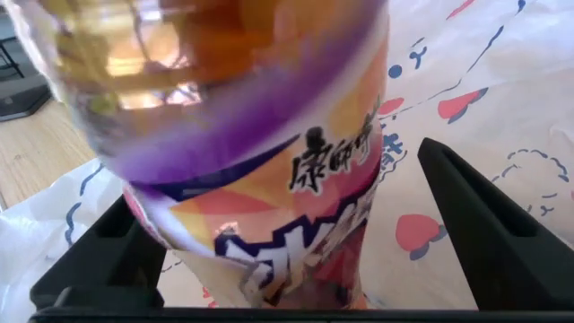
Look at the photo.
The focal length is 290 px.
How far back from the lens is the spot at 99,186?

25.1 centimeters

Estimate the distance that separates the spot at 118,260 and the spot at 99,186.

21.8 centimeters

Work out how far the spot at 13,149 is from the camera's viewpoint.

34.0 centimeters

